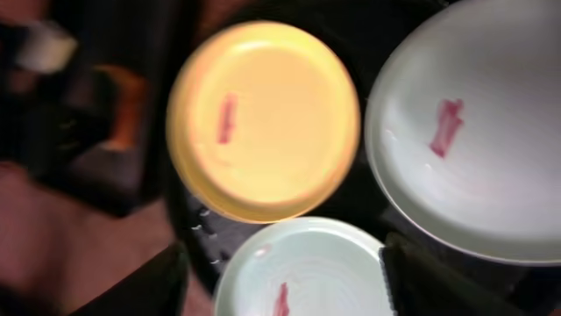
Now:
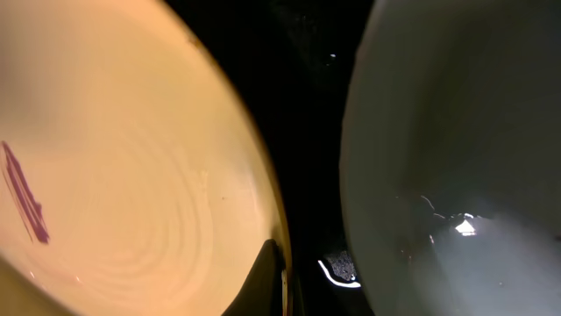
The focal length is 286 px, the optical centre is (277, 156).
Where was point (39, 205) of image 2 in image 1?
[230, 125]
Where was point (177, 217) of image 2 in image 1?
[299, 136]
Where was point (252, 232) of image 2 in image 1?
[332, 142]
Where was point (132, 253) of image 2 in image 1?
[269, 153]
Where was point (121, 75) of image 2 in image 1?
[296, 78]
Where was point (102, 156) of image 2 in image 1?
[274, 107]
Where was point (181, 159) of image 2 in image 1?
[309, 112]
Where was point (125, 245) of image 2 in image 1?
[267, 149]
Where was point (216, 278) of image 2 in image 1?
[310, 164]
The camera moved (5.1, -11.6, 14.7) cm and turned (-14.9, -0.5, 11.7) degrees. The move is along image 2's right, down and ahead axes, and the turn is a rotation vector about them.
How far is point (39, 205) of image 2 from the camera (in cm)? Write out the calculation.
Match in image 1: (230, 125)
Lens distortion: small
Corrected for the turn = (230, 125) rotated by (14.9, 0.5, -11.7) degrees = (216, 57)
Disparity in x = 216 - 39 = 177 px
Pixels from centre = 216 - 277 = -61 px
Depth = (focal length * move right - pixels from centre * move ahead) / disparity = (286 * 5.1 - (-61) * 14.7) / 177 = (1458.6 - (-896.7)) / 177 = 2355.3 / 177 = 13.3 cm
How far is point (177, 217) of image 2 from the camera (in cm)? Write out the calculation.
Match in image 1: (299, 136)
Lens distortion: small
Corrected for the turn = (299, 136) rotated by (14.9, 0.5, -11.7) degrees = (290, 54)
Disparity in y = 54 - 217 = -163 px
Pixels from centre = 54 - 156 = -102 px
Depth = (focal length * move down - pixels from centre * move ahead) / disparity = (286 * (-11.6) - (-102) * 14.7) / (-163) = (-3317.6 - (-1499.4)) / (-163) = -1818.2 / (-163) = 11.2 cm
